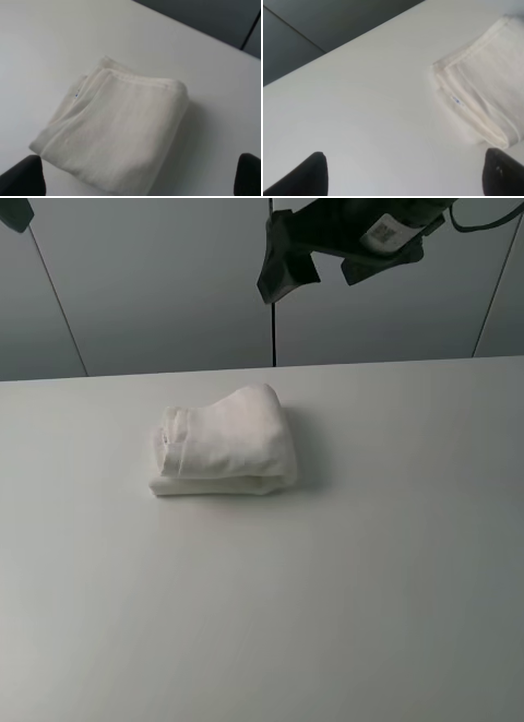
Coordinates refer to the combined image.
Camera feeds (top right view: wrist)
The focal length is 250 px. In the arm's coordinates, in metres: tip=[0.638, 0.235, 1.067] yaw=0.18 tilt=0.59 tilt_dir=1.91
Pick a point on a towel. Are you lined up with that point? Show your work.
Towel: pixel (487, 90)
Spot straight below the gripper: (415, 147)
Offset right in the image ≈ 0.118 m
Offset up in the image ≈ 0.090 m
Image right, in the arm's axes = (cos(yaw), sin(yaw)) = (cos(0.18), sin(0.18)) = (0.984, 0.179)
Image up, in the arm's axes = (-sin(yaw), cos(yaw)) = (-0.179, 0.984)
Move = offset right × image right + offset up × image up = 0.118 × (0.984, 0.179) + 0.090 × (-0.179, 0.984) = (0.100, 0.110) m
Target = tip + move = (0.638, 0.235) + (0.100, 0.110) = (0.738, 0.345) m
Length of the move = √(0.100² + 0.110²) = 0.149 m
Lined up (within 0.02 m)? 0.149 ≥ 0.02, so no
